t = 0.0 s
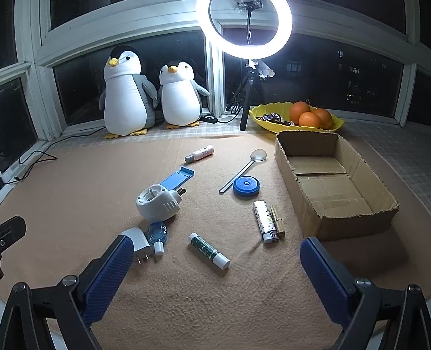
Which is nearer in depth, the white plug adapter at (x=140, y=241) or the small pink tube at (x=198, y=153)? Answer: white plug adapter
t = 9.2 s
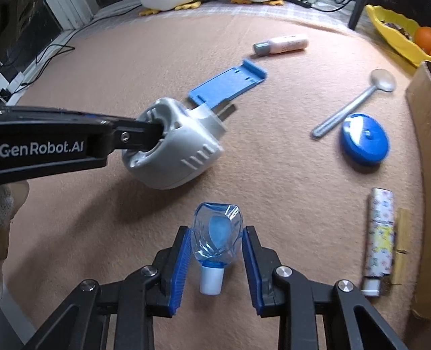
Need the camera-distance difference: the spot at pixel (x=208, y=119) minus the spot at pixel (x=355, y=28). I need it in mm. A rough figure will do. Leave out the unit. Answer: -99
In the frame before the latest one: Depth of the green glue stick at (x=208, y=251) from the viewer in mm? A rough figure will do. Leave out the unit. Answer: 263
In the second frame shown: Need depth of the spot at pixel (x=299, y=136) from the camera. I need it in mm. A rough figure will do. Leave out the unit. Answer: 162
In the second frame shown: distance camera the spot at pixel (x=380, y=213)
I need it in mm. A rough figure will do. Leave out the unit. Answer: 114
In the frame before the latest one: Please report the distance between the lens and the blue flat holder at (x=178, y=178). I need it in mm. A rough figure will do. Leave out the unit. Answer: 414
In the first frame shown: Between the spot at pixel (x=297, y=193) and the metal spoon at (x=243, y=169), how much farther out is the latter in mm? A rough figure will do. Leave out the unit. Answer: 128
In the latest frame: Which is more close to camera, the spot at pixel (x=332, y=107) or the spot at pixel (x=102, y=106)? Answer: spot at pixel (x=332, y=107)
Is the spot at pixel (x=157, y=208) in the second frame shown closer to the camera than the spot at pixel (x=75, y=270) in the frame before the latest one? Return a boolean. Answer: true
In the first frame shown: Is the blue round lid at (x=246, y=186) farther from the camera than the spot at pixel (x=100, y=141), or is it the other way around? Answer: spot at pixel (x=100, y=141)
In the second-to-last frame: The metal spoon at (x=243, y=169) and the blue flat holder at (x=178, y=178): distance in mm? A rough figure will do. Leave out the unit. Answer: 137
